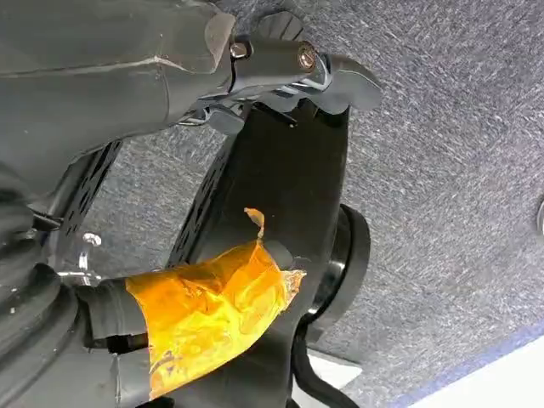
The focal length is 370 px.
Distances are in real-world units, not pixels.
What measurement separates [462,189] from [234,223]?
0.869 m

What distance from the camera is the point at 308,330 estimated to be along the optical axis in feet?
1.068

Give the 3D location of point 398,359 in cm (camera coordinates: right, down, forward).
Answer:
(50.3, 61.7, 141.4)

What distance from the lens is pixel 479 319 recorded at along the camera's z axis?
4.128ft

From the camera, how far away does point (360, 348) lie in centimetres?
137.6

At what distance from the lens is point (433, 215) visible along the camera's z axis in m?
1.008

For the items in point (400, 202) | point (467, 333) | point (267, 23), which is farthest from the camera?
point (467, 333)

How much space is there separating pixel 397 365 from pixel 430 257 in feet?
1.957

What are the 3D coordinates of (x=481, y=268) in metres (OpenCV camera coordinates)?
(0.665, 0.204, 1.116)

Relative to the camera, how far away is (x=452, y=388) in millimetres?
1494

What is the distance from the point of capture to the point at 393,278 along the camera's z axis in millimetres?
1155

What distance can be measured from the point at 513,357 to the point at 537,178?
830 millimetres

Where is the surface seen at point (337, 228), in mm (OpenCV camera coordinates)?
(59, 22, 322)

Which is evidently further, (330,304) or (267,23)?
(267,23)

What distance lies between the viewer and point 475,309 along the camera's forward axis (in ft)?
4.038

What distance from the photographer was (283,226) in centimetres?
29.2

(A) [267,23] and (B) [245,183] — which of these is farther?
(A) [267,23]

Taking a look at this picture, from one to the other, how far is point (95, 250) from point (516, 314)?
1.423m

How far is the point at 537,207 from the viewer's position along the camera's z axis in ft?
3.203

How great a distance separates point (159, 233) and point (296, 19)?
0.674 meters

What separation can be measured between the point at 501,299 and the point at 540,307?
0.509 ft

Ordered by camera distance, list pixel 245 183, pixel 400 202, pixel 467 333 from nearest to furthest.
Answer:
1. pixel 245 183
2. pixel 400 202
3. pixel 467 333
